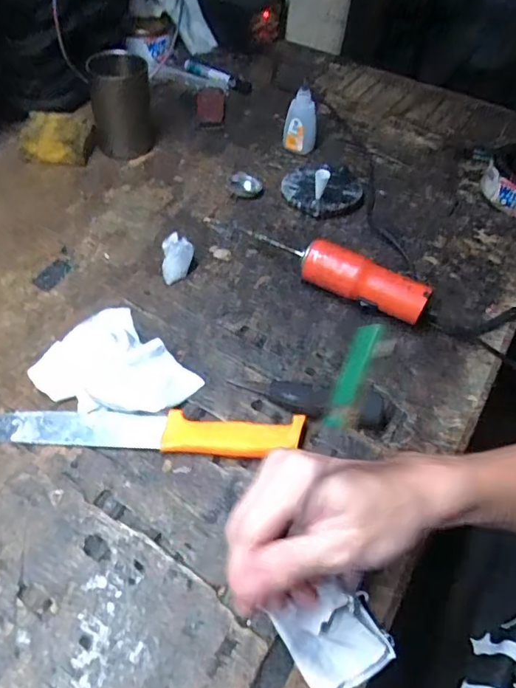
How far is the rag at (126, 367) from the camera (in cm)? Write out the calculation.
Endpoints: (75, 326), (163, 411)
True size: about 11.0 cm
Size in the image = sqrt((163 - 75)^2 + (411 - 326)^2) = 122 px
Focal length: about 510 px
Depth = focal length * true size / size in the image = 510 * 11.0 / 122 = 46.0 cm
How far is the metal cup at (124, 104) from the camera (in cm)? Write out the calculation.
Endpoints: (112, 49), (131, 160)
True size: about 15.0 cm
Size in the image = sqrt((131 - 112)^2 + (160 - 49)^2) = 113 px
Depth = focal length * true size / size in the image = 510 * 15.0 / 113 = 67.7 cm
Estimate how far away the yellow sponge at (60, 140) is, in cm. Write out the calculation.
Endpoints: (19, 137), (93, 137)
True size: about 9.8 cm
Size in the image = 93 - 19 = 74 px
Depth = focal length * true size / size in the image = 510 * 9.8 / 74 = 67.5 cm
